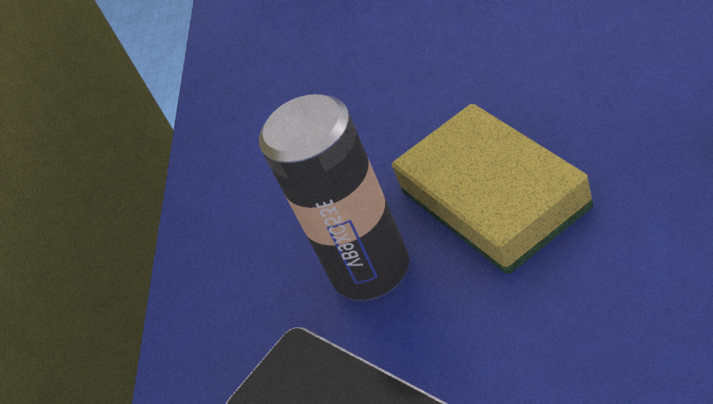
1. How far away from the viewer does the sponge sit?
23.5 inches
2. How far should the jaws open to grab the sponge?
3.1 inches
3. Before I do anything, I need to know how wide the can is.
2.0 inches
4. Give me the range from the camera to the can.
21.1 inches
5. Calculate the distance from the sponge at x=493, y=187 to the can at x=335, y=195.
4.5 inches
